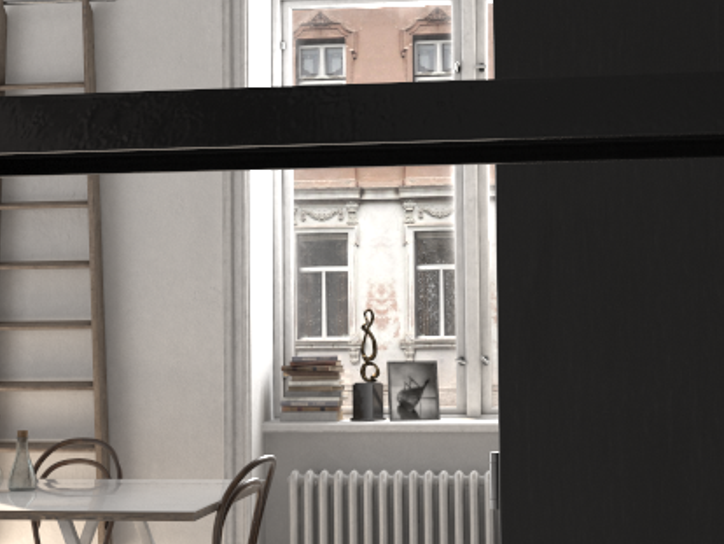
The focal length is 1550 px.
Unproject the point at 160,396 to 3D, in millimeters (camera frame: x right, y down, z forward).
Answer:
(-852, 523, 6541)

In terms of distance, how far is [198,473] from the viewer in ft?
21.3

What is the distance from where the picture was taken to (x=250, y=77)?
21.6 ft

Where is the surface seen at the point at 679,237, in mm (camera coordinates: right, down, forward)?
(237, -26, 1162)

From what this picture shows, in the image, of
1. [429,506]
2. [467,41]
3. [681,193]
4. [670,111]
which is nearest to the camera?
[670,111]

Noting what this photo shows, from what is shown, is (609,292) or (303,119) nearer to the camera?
(303,119)

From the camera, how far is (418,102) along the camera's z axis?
22.8 inches

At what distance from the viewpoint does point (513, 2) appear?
1186 millimetres

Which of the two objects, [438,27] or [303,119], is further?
[438,27]

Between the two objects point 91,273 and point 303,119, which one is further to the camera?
point 91,273

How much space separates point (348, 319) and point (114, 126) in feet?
20.9

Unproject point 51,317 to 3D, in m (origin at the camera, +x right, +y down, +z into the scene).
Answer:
(-1.33, 0.19, 6.62)

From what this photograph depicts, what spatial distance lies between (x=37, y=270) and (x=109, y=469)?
2.98 feet

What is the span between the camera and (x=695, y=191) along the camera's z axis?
1.16 m

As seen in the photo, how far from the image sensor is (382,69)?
275 inches

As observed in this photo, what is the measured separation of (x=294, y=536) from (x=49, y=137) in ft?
19.8

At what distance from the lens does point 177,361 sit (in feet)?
21.4

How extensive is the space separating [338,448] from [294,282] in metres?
0.80

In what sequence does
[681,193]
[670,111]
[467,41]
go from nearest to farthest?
[670,111], [681,193], [467,41]

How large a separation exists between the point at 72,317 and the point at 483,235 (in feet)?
5.99

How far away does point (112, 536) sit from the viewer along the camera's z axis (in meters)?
6.55

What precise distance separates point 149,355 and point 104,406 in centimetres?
28

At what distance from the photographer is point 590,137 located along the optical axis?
565mm
